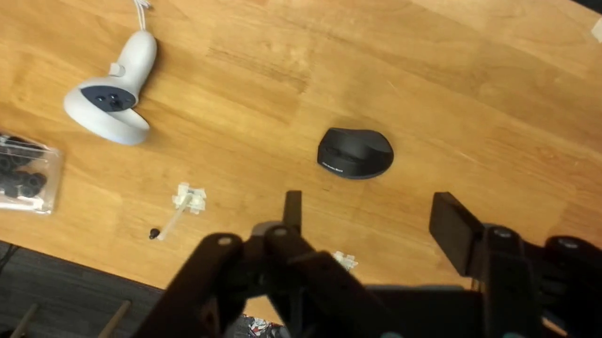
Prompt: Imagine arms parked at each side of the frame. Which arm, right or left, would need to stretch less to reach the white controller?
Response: left

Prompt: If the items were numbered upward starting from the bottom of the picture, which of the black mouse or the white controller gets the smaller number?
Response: the black mouse

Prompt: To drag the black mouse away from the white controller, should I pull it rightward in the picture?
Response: yes

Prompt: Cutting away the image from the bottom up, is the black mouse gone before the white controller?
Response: yes

